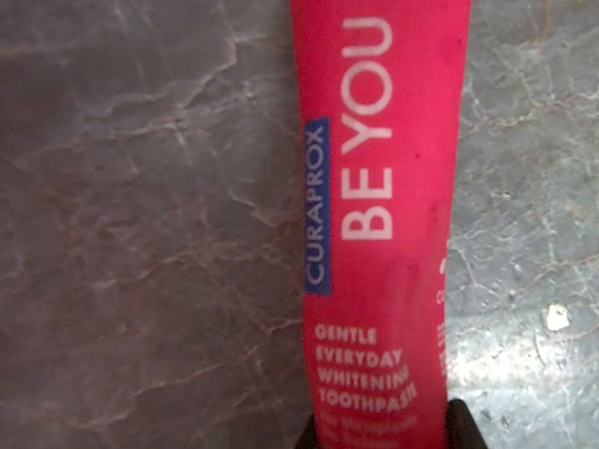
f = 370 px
Hey, which is nearer the camera, the point at (58, 406) or the point at (497, 72)? Reply in plain English. Comparing the point at (58, 406) and the point at (497, 72), the smaller distance from the camera belongs to the point at (497, 72).
Tell me the distance from the camera to the point at (66, 16). Reply in plain English. The scene depth at the point at (66, 16) is 9.6 cm.
In this image, is the point at (2, 438) over 30 cm away from the camera? (Y/N) N
What's the distance to the point at (5, 111) from the camera position? Reply in plain English. The point at (5, 111) lies at roughly 10.0 cm from the camera.
Estimate the real-world distance between the point at (214, 381) and the point at (2, 438). Reply in plain English. Measured in 3D, the distance from the point at (214, 381) to the point at (2, 438) is 4.9 cm.
is the point at (214, 381) further away than 20 cm from cam
(Y/N) N
the depth at the point at (538, 125)? Reply in plain English. From where the picture was taken, the point at (538, 125) is about 8.7 cm away.
